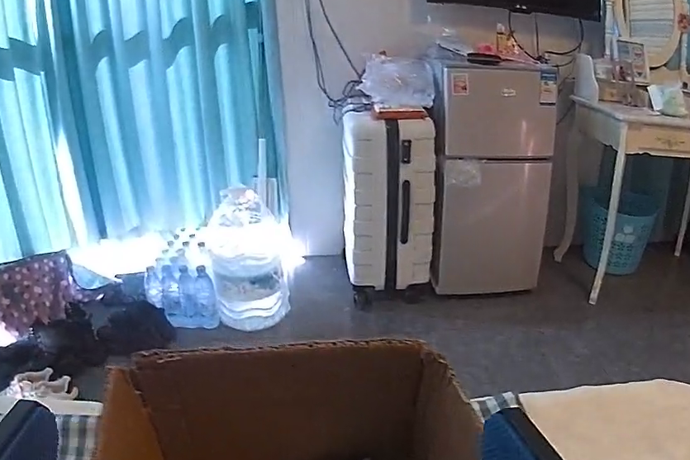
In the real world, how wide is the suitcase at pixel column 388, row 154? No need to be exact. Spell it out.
twenty-nine centimetres
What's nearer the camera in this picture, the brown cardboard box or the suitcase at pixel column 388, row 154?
the brown cardboard box
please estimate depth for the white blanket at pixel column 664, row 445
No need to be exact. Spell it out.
thirty-seven centimetres
